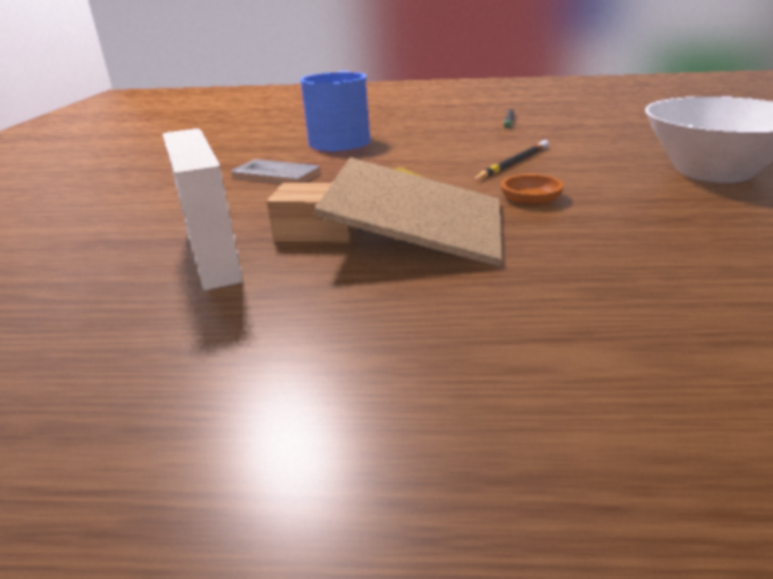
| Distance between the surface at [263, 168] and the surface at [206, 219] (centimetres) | 26.7 |
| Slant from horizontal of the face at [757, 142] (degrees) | 59 |
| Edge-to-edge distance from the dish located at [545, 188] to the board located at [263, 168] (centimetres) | 19.9 |
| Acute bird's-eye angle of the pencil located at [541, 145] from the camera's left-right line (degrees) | 49 |
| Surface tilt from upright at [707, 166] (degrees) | 36 |
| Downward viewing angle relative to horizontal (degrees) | 29 |
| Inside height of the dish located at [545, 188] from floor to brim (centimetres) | 1.1 |
